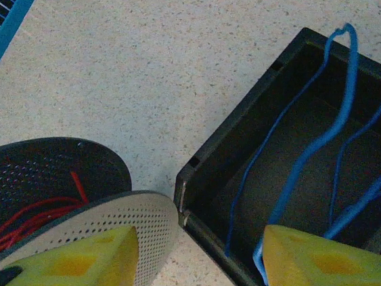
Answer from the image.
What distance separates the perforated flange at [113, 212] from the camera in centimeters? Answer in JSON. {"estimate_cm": 14.3}
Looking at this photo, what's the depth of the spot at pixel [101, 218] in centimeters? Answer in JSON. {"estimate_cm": 13.6}
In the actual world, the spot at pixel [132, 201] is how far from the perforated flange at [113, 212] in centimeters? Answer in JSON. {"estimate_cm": 1.3}
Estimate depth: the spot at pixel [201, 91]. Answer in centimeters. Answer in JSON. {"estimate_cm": 29.4}
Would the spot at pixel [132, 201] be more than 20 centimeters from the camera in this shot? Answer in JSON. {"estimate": false}
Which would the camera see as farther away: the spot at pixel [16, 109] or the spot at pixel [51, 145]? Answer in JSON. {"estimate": "spot at pixel [16, 109]"}
